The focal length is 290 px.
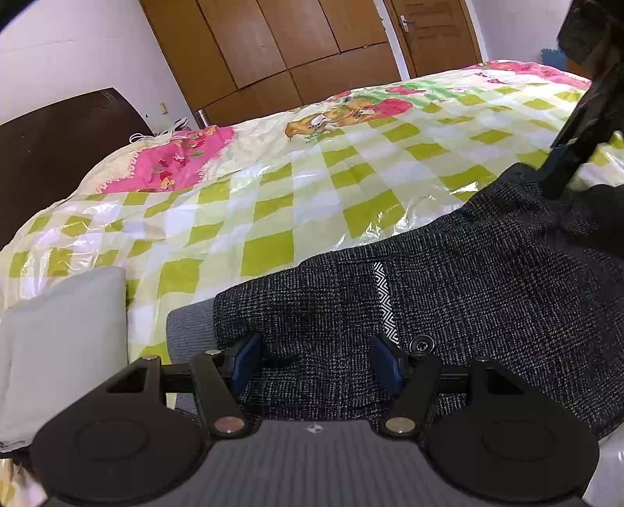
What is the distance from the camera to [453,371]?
0.091 meters

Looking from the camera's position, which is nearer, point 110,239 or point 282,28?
point 110,239

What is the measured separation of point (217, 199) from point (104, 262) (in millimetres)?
227

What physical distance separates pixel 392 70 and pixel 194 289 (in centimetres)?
233.9

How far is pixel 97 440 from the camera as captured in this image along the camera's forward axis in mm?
42

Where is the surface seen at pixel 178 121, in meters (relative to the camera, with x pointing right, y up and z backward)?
(-0.776, 0.844, -1.365)

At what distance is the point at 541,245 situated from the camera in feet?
0.441

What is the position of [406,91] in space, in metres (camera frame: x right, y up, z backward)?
(0.271, 0.534, -0.716)

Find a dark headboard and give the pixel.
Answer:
(59,144)

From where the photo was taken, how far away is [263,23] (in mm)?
1537

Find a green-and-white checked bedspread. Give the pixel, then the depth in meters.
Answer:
(273,203), 0.373 meters

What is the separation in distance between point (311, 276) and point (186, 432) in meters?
0.129

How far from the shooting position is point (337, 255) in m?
0.186

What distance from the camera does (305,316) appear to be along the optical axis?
16.3 cm

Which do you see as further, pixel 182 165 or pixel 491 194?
pixel 182 165

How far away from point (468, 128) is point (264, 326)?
1.357 feet

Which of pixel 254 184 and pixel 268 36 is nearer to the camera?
pixel 254 184

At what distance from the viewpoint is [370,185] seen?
309mm

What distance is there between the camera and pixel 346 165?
0.385 meters
